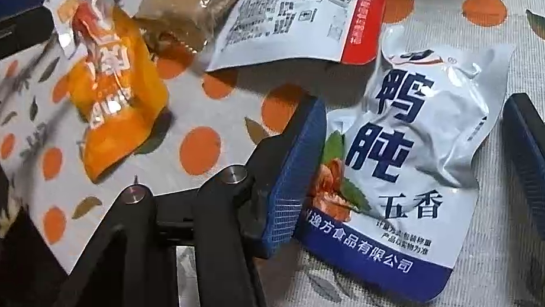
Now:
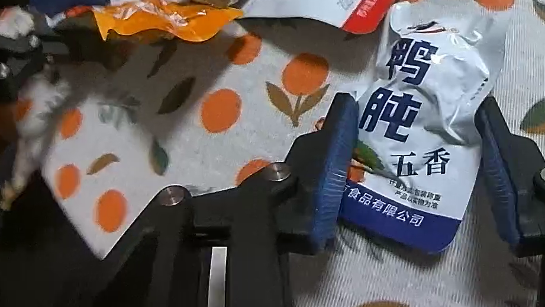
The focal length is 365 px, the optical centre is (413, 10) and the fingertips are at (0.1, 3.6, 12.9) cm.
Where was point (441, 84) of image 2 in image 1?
[436, 123]
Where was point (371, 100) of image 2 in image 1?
[359, 136]
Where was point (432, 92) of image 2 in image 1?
[426, 131]
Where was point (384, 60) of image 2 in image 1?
[373, 92]
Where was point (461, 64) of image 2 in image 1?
[458, 101]
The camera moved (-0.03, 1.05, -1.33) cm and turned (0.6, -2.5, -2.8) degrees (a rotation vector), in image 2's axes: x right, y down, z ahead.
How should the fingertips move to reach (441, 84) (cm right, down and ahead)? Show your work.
In image 1: (436, 123)
Lens distortion: small
With the camera's turn undone = (436, 123) rotated by (-0.6, 2.5, 2.8) degrees = (446, 129)
Parallax in y = 129 - 84 = 45 px
Pixels from centre = 129 - 10 = 119 px
Depth = (focal length · move down - pixels from centre · move ahead) / parallax = (365 · 1.05 - 119 · (-1.33)) / 45 = (383.25 - (-158.27)) / 45 = 541.52 / 45 = 12.0 cm
Right of the camera = (x - centre x) · depth / focal length = (441 - 413) · 12.0 / 365 = 0.9 cm
Down from the camera = (y - centre y) · depth / focal length = (84 - 10) · 12.0 / 365 = 2.4 cm
From the fingertips = (right, down, depth) - fingertips = (0.9, 2.4, 12.0) - (0.1, 3.6, 12.9) = (0.8, -1.2, -0.9) cm
Is that point where the fingertips would close? maybe
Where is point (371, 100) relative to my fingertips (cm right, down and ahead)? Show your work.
In image 1: (359, 136)
Lens distortion: too large to triangulate
Estimated depth ≈ 11.7 cm
Right of the camera = (x - centre x) · depth / focal length = (371 - 413) · 11.7 / 365 = -1.3 cm
Down from the camera = (y - centre y) · depth / focal length = (100 - 10) · 11.7 / 365 = 2.9 cm
From the fingertips = (right, down, depth) - fingertips = (-1.3, 2.9, 11.7) - (0.1, 3.6, 12.9) = (-1.4, -0.7, -1.2) cm
Is that point where the fingertips would close? yes
